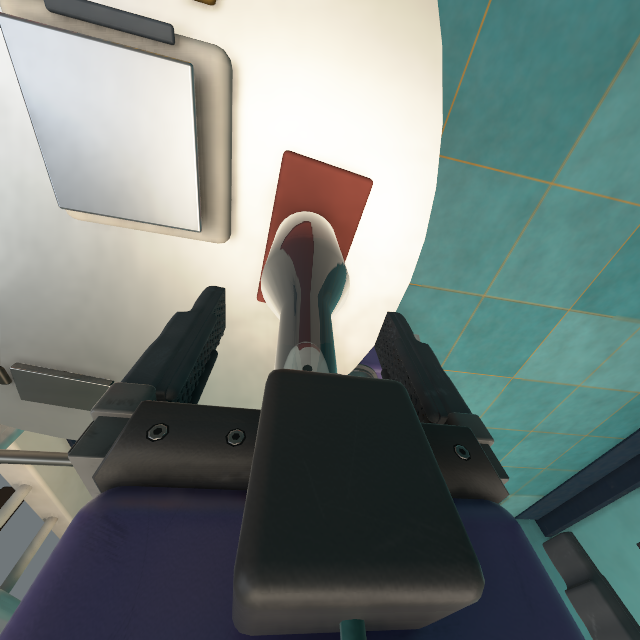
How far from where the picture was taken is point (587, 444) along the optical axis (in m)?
2.105

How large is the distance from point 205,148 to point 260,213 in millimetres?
82

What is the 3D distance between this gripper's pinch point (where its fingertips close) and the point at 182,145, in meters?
0.198

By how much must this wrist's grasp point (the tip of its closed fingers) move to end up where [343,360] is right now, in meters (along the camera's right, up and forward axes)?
(0.049, -0.070, 0.288)

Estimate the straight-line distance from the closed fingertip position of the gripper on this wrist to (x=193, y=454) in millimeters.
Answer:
106

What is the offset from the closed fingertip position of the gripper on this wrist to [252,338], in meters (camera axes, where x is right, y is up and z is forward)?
(-0.098, -0.030, 0.252)

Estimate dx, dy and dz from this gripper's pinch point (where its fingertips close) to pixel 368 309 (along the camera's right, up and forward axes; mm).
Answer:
(82, 15, 234)

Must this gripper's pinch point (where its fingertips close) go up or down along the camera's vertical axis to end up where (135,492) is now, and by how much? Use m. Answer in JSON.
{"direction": "down", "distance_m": 0.034}

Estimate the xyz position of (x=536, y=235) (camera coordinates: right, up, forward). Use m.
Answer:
(0.935, 0.365, 1.121)

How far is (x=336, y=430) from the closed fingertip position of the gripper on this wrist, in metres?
0.115

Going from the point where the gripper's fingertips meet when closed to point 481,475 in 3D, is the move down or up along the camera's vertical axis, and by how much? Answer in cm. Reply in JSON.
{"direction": "down", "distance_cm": 4.1}

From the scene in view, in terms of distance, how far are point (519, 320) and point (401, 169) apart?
1.456 m

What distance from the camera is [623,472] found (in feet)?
7.470

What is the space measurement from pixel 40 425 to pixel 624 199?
1987 mm

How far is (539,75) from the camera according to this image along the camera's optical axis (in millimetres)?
831

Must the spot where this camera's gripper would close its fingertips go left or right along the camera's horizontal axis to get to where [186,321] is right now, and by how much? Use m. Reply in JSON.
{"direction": "left", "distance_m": 0.049}

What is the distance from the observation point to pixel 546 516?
2.831 meters

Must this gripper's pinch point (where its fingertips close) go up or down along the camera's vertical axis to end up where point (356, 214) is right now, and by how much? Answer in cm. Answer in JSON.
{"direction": "up", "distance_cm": 11.9}

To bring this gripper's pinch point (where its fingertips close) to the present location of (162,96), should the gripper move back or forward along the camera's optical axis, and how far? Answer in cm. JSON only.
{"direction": "forward", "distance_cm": 4.8}

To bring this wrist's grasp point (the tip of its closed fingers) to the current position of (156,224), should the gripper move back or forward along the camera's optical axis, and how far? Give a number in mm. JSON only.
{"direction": "forward", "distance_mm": 101}
